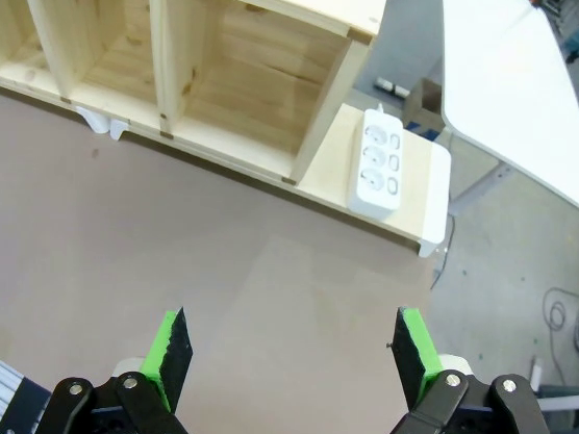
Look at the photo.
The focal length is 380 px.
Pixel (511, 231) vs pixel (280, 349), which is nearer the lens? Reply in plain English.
Should be pixel (280, 349).

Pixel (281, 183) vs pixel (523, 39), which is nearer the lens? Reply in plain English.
Should be pixel (281, 183).

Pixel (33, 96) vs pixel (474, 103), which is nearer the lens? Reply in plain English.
Should be pixel (33, 96).

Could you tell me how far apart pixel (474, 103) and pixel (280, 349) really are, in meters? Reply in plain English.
About 0.734m, straight-line.

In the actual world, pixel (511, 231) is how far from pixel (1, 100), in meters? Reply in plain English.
It's about 2.222m.

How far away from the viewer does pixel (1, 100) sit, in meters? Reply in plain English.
Roughly 0.539m.

